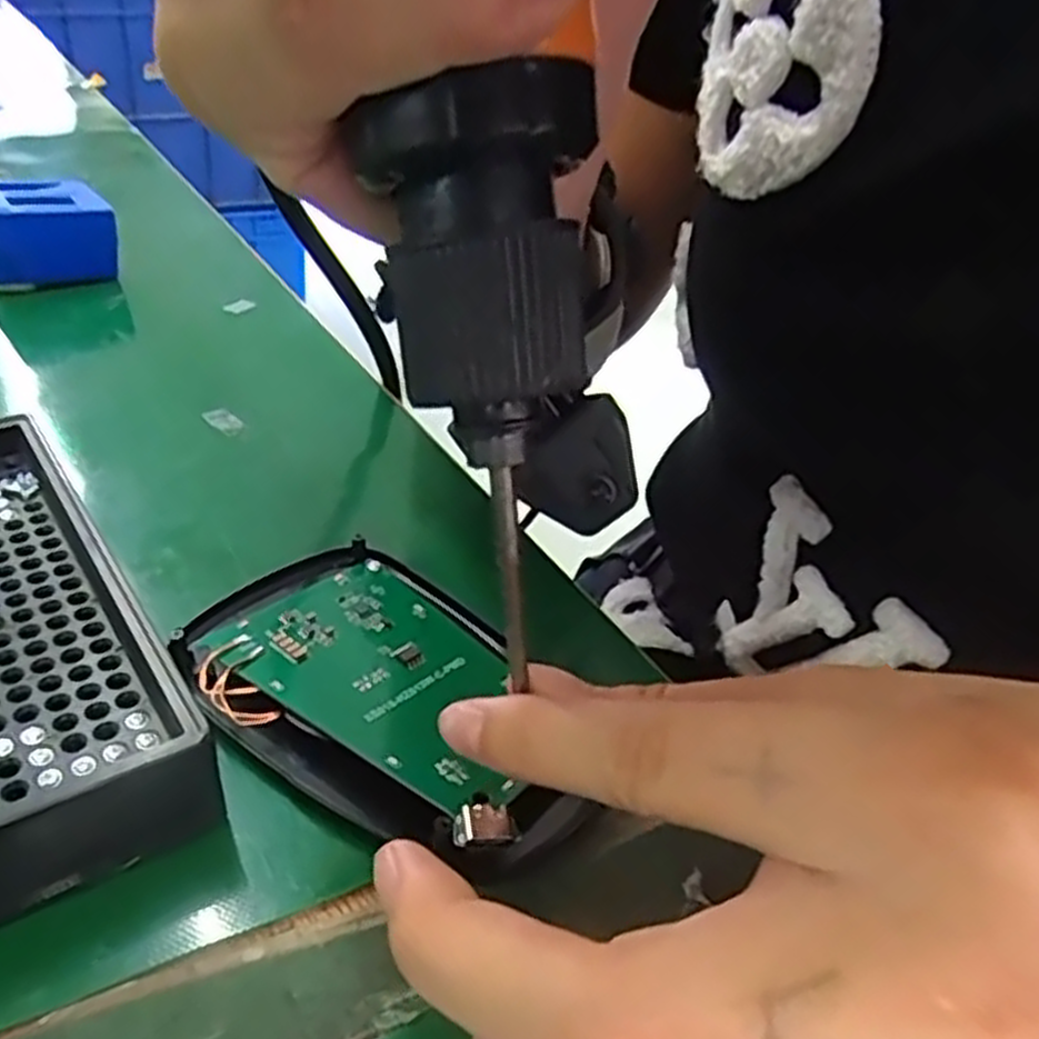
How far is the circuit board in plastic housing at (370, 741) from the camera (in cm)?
18.6
